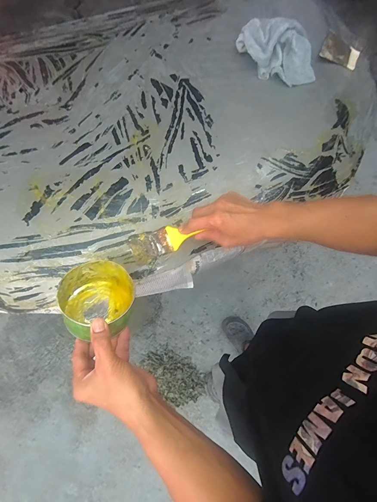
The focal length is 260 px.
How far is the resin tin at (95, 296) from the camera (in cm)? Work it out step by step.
Edges: (89, 261), (89, 341)
Actual span ~ 12.0 cm
Span in the image = 341 - 261 = 80 px
Distance = focal length * actual span / span in the image = 260 * 12.0 / 80 = 39.0 cm
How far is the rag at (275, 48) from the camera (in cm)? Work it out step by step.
Edges: (236, 47), (311, 47)
Actual span ~ 17.7 cm
Span in the image = 311 - 236 = 75 px
Distance = focal length * actual span / span in the image = 260 * 17.7 / 75 = 61.4 cm
